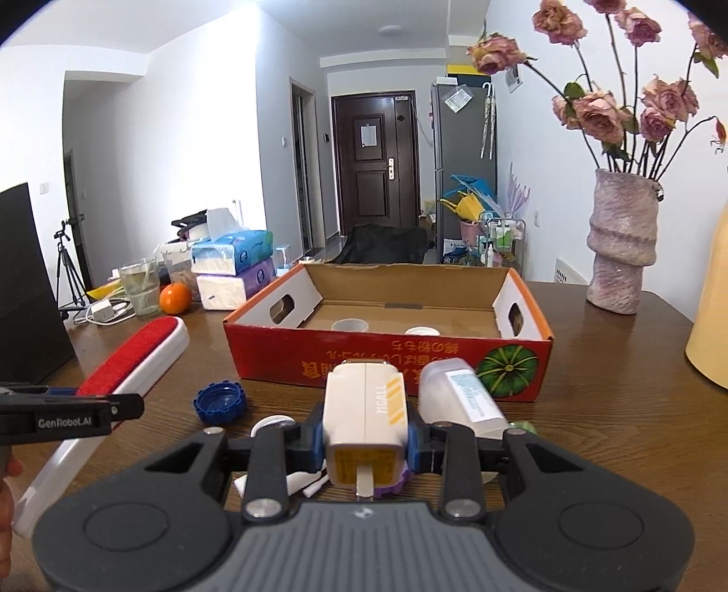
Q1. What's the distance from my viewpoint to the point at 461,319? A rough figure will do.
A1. about 48 cm

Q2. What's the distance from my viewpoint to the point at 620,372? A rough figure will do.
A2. about 33 cm

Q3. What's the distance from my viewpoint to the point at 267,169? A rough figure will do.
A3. about 270 cm

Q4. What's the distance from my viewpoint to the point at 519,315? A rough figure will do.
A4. about 38 cm

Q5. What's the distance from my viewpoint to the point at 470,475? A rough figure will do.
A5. about 7 cm

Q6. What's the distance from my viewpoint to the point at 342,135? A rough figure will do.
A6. about 428 cm

